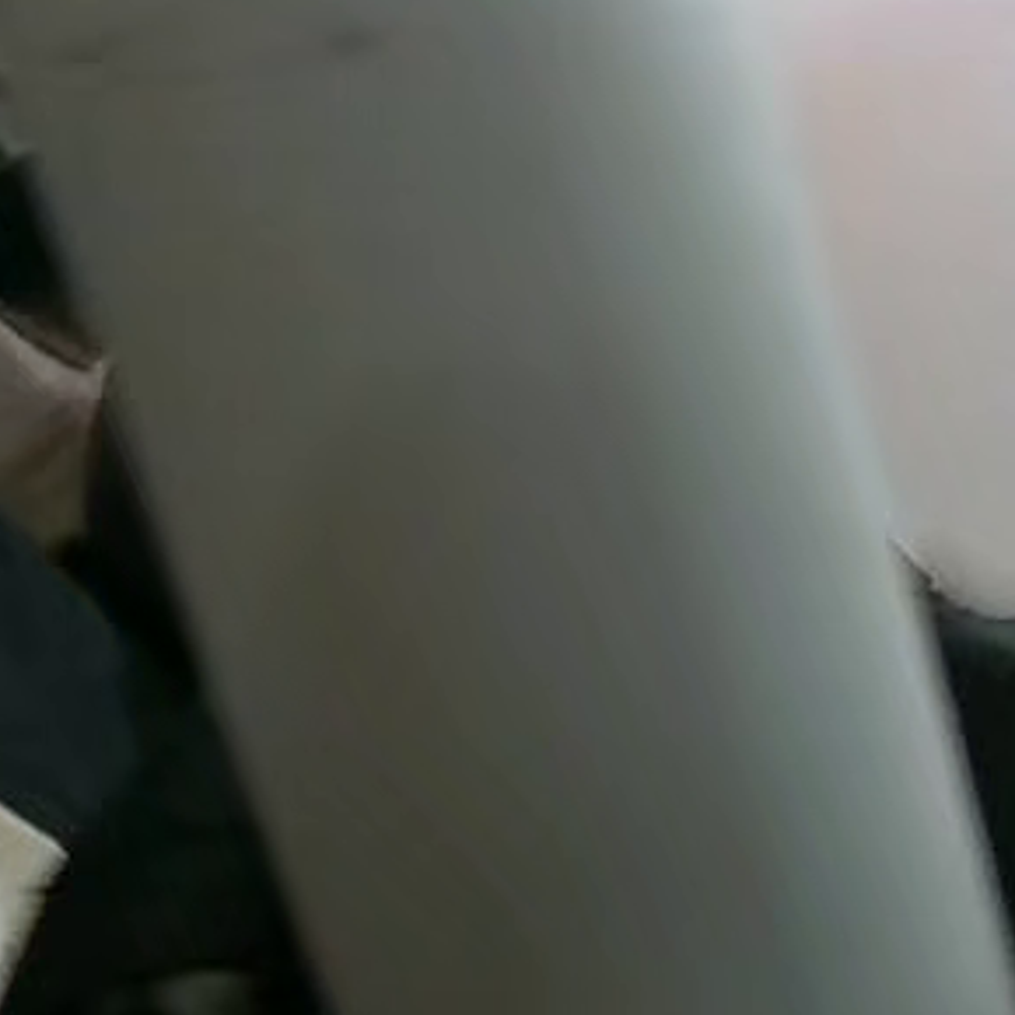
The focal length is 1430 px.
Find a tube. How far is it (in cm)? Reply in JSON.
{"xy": [477, 456], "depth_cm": 5.4}
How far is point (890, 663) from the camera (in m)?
0.059
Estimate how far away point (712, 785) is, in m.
0.055
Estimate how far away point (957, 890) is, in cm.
6.0
